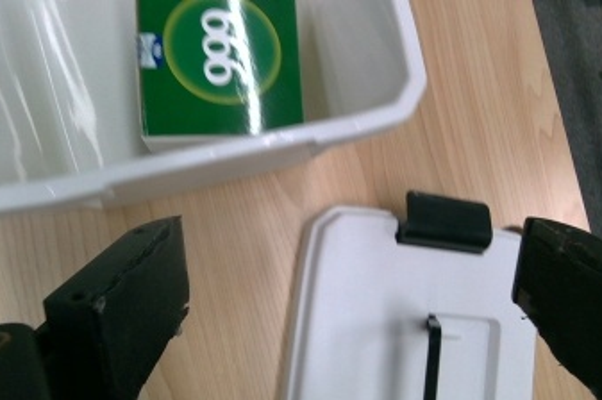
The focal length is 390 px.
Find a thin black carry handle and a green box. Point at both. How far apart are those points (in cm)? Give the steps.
Thin black carry handle: pixel (434, 325), depth ≈ 23.6 cm
Green box: pixel (218, 45), depth ≈ 18.0 cm
Offset in the image plane ≈ 18.8 cm
Depth offset = 23.6 - 18.0 = 5.6 cm
Distance = √(offset in the image plane² + depth offset²) = √(18.8² + 5.6²) = 19.6 cm
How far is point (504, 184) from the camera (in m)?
0.32
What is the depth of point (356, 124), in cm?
13.9
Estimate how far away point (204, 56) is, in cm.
17.9
